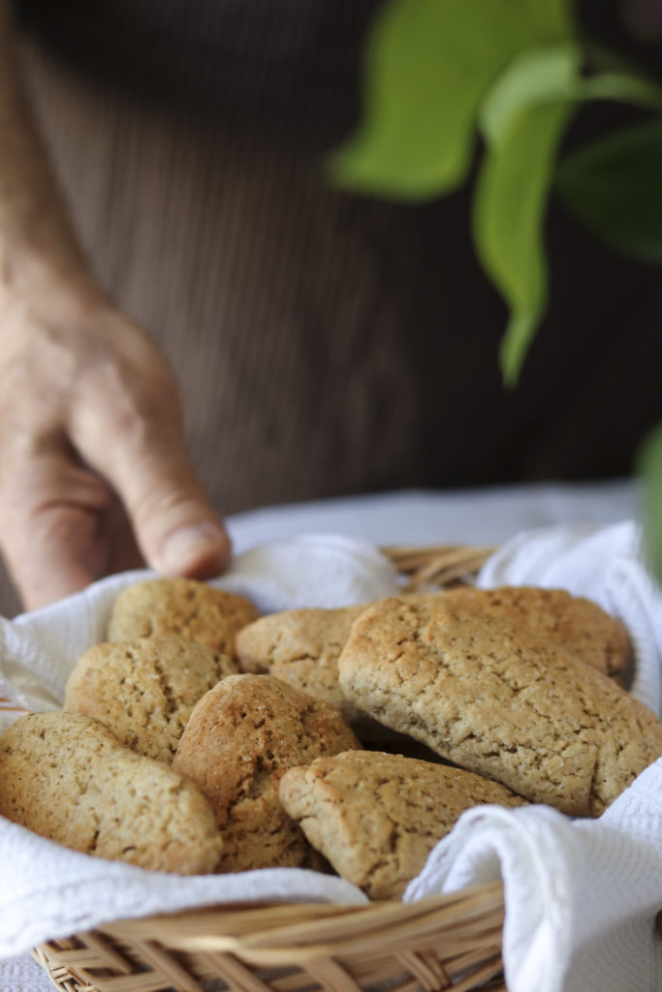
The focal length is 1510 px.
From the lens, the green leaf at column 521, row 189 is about 42.4 centimetres away.
